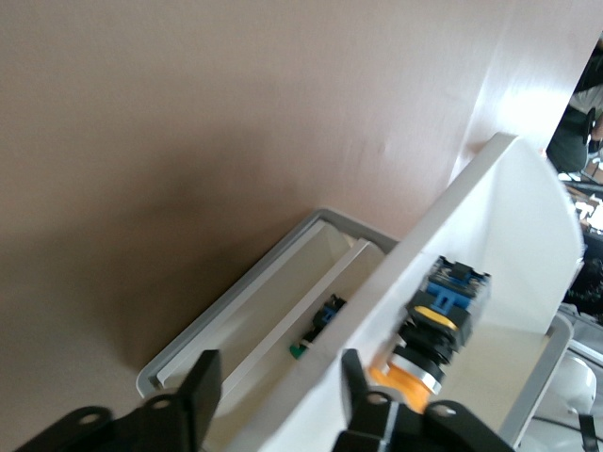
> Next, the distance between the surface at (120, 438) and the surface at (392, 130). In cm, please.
~48.9 cm.
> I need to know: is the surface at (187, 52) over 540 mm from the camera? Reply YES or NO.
NO.
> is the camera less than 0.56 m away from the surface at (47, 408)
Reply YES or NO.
YES.
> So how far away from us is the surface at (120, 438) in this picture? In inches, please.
~4.1 in.
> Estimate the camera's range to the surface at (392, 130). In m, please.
~0.514 m.
